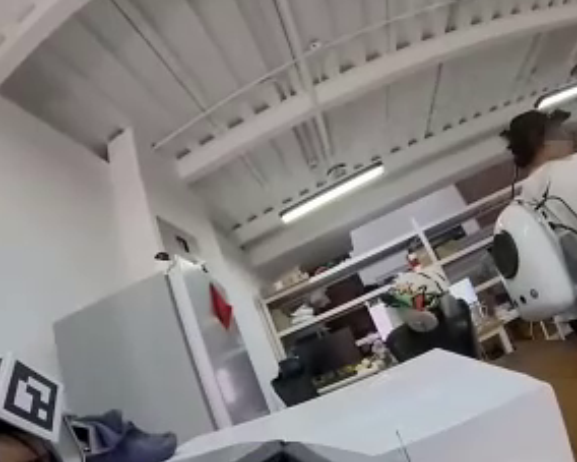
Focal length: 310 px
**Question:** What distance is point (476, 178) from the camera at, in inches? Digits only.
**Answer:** 164.7

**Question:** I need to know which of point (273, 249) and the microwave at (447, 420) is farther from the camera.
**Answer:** point (273, 249)

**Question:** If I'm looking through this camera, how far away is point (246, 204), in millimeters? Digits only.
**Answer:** 3625

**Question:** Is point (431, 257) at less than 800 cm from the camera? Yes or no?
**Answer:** yes

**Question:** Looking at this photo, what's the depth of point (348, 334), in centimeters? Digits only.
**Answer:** 297.6

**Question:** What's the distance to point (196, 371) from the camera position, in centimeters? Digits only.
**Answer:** 79.8

